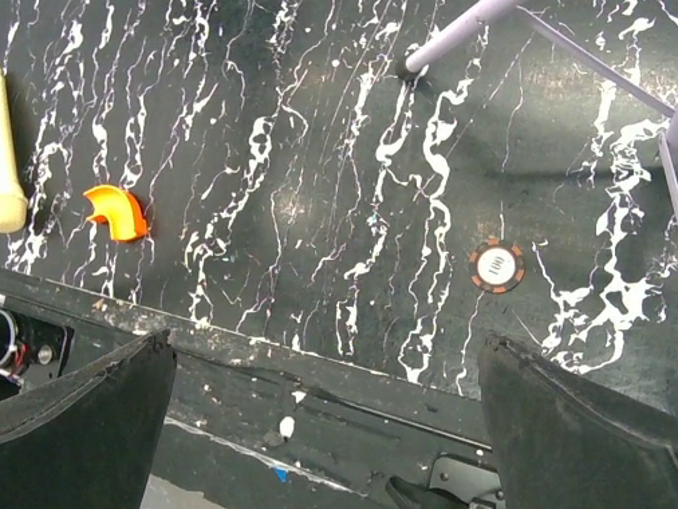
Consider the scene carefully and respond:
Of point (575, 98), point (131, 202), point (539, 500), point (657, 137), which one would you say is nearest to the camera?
point (539, 500)

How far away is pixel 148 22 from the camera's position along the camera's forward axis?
580 mm

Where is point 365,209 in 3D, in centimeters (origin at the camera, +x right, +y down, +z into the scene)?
(2.2, -3.7, 44.1)

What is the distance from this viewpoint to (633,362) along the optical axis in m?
0.347

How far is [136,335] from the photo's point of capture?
1.729 ft

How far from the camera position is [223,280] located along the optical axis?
0.488 m

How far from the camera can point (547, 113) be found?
0.395m

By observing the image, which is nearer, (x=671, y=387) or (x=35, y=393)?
(x=35, y=393)

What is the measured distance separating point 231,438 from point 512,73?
1.265 ft

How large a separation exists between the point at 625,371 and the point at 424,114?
0.795 ft

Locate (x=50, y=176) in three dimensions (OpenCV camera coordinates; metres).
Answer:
(-0.339, -0.092, 0.610)

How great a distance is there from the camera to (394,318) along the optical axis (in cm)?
41.7

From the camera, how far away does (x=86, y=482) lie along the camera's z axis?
0.094m

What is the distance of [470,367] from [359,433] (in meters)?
0.105

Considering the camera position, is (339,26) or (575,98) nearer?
(575,98)

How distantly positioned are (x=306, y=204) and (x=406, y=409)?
0.193 meters

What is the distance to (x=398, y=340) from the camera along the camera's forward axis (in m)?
0.413

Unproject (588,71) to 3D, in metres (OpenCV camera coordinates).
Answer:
(0.182, -0.133, 0.387)

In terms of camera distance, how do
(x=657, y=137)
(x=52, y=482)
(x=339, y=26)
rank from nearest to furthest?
(x=52, y=482), (x=657, y=137), (x=339, y=26)

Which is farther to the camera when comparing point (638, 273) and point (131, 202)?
point (131, 202)

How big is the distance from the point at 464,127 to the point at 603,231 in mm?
130

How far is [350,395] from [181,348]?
0.180 metres

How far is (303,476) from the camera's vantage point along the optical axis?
1.393ft
